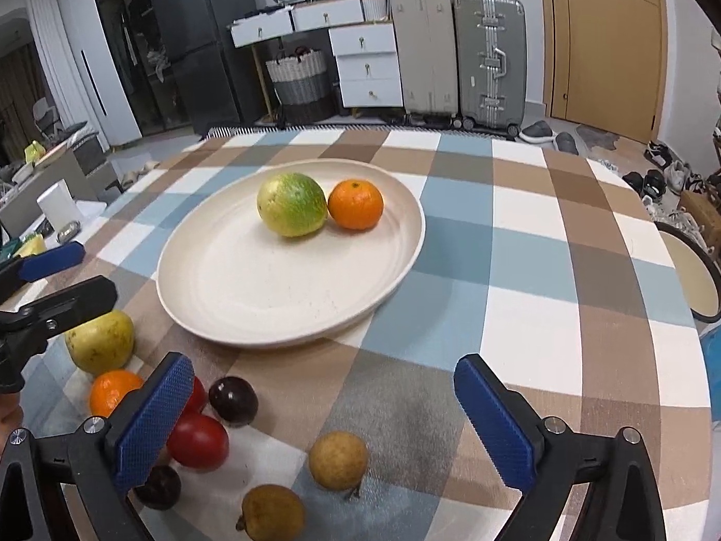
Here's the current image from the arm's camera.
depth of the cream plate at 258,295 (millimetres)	211
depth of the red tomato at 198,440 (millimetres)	121
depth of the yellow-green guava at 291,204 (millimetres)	214
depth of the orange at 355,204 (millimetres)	218
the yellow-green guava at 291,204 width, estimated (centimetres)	5
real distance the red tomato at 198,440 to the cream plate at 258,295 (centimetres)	11
